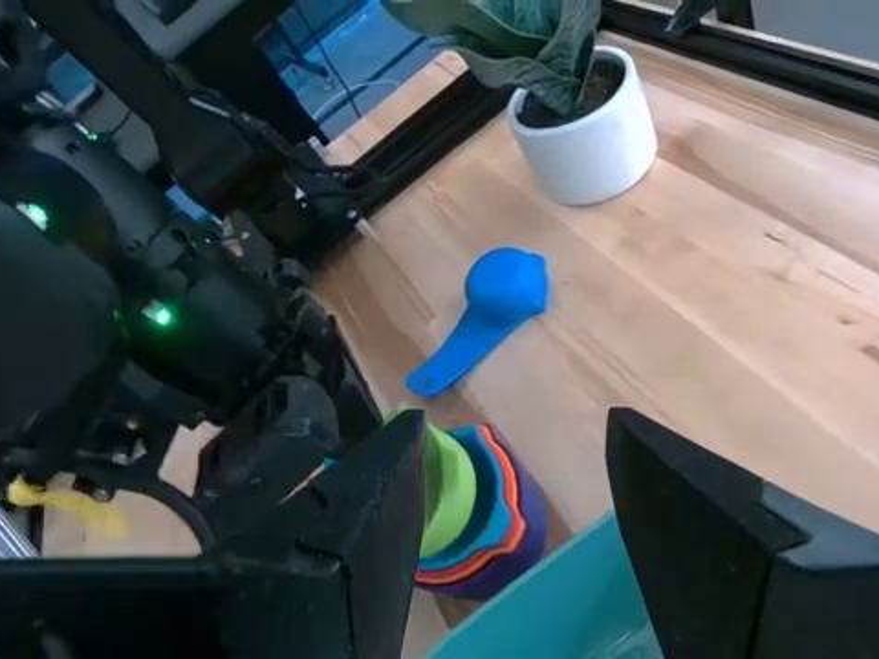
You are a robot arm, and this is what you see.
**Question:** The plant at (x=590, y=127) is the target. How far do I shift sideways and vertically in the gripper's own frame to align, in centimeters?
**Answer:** Move the gripper 7.5 cm right and 4.4 cm up.

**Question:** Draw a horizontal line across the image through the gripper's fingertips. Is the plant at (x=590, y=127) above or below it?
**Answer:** In the image, the plant at (x=590, y=127) is above the gripper's fingertips.

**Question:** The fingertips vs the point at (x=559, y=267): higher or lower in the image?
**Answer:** In the image, the fingertips appear lower than the point at (x=559, y=267).

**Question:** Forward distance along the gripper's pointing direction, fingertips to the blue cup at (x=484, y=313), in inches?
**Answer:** Around 12.4 in forward.

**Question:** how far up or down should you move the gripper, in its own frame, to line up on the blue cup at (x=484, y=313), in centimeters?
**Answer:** It's 8.5 cm down in the gripper's frame.

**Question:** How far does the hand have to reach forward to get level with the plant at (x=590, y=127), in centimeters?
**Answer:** About 34.2 cm along the axis.

